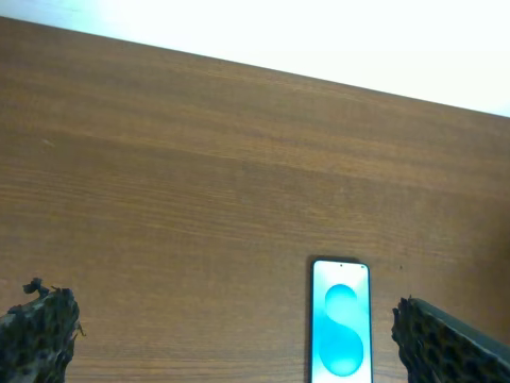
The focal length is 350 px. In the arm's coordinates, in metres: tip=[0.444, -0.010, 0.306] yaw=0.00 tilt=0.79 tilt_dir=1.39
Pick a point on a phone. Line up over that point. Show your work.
Phone: at (340, 363)
Going straight down, the gripper lands at: (190, 308)
Gap right in the picture ≈ 0.177 m
Gap up in the picture ≈ -0.060 m
Picture right, in the arm's axes = (cos(yaw), sin(yaw)) = (cos(0.00), sin(0.00)) = (1.000, 0.000)
Picture up, in the arm's axes = (-sin(yaw), cos(yaw)) = (0.000, 1.000)
Move = gap right × picture right + gap up × picture up = 0.177 × (1.000, 0.000) + (-0.060) × (0.000, 1.000) = (0.177, -0.060) m
Goal = tip + move = (0.444, -0.010) + (0.177, -0.060) = (0.621, -0.070) m
Length of the move = √(0.177² + (-0.060)²) = 0.187 m
Lined up before moving (within 0.02 m)? 0.187 ≥ 0.02, so no
